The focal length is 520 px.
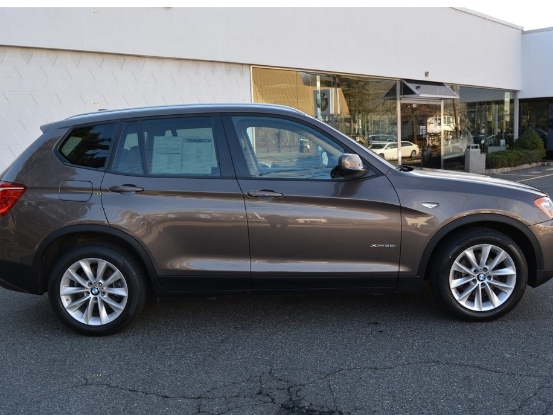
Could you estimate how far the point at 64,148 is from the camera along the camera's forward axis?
4.33m

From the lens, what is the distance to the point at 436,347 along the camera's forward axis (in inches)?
152

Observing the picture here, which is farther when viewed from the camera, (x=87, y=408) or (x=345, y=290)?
(x=345, y=290)

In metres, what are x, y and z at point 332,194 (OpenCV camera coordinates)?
(0.44, -0.10, 4.09)

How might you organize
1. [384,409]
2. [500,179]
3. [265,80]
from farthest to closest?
[265,80] > [500,179] > [384,409]

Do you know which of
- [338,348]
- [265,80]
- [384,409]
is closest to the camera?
[384,409]

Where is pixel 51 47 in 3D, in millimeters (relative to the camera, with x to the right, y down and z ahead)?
(-3823, -2720, 8915)

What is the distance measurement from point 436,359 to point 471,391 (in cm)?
46

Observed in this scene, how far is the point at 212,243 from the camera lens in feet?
13.5

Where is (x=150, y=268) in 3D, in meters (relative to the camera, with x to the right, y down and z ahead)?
(-1.01, 0.49, 4.17)

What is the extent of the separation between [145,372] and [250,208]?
1.42 metres

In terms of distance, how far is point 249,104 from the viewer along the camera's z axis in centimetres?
437

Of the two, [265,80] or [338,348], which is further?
[265,80]

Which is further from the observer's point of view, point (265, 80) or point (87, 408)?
point (265, 80)

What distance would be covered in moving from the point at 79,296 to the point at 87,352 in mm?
491

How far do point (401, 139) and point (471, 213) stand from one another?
12.2 metres

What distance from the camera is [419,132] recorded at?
16806 mm

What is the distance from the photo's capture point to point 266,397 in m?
3.21

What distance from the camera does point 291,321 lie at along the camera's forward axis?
4487 mm

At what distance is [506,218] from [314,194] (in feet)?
5.12

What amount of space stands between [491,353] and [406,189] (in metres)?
1.36

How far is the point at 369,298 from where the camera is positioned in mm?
5018

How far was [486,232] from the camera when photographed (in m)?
4.17
